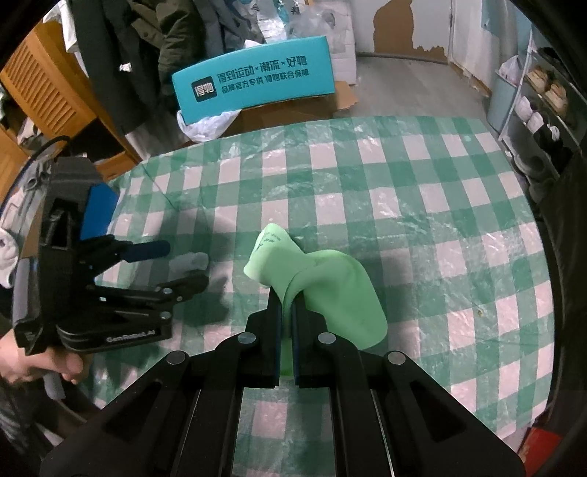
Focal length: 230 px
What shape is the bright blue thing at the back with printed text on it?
A rectangular box
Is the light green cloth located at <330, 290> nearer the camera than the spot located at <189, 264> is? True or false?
true
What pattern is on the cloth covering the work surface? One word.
Checkered
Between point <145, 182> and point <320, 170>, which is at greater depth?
Between point <145, 182> and point <320, 170>, the greater distance from the camera belongs to point <145, 182>.
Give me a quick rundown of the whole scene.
A black gripper reaches over a table covered with a green and white cloth, with a pale green piece of soft material by its jaws. A hand and a black device are on the left, and a blue printed box sits at the back. Around the table there are hanging dark clothes, a rack of shoes on the right and a wall with peeling paint.
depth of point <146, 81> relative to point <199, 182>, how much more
With point <199, 182> set to zero depth, point <146, 81> sits at 12.2 centimeters.
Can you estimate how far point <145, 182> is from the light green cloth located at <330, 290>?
From the light green cloth located at <330, 290> to point <145, 182> it is 32.7 centimeters.
